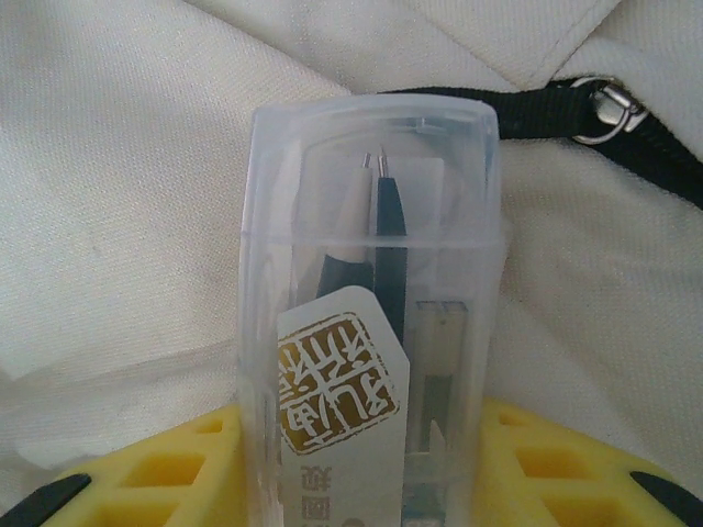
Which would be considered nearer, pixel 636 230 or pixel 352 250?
pixel 352 250

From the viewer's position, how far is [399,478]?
2.87 inches

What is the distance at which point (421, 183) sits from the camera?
78 mm

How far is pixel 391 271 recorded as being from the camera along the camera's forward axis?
0.076 m

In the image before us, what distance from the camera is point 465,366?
0.268 feet

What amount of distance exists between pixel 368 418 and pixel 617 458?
0.039 metres

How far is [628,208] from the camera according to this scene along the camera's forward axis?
0.314 feet

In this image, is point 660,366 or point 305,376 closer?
point 305,376

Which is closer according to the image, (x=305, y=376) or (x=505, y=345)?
(x=305, y=376)

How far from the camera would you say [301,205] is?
0.259 ft

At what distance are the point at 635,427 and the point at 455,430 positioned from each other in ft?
0.187

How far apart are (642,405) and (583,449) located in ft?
0.157

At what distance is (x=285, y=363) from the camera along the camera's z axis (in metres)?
0.071

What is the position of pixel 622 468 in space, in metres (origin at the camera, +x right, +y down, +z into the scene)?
(0.040, 0.030, 0.063)

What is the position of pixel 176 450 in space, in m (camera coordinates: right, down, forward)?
(-0.030, 0.032, 0.072)

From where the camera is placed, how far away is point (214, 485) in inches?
2.39

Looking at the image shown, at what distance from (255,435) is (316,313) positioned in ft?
0.089
